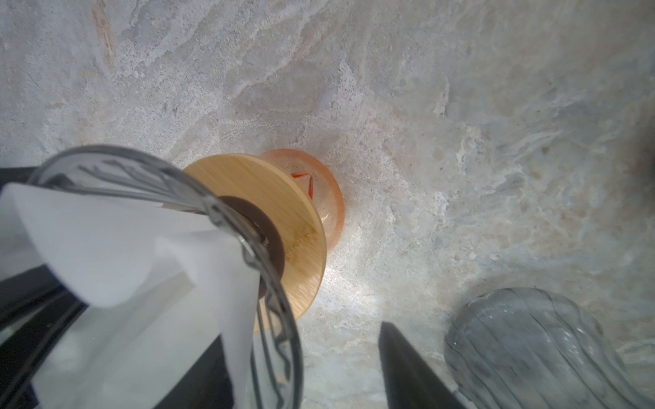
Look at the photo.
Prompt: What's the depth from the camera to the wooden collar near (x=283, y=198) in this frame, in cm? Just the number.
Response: 11

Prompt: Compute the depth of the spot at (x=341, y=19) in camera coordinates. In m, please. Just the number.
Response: 0.18

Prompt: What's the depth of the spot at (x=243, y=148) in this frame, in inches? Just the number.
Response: 9

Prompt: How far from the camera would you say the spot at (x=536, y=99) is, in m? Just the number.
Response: 0.16

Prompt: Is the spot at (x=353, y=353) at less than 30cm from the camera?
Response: yes

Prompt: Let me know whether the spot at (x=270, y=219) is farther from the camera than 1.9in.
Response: yes

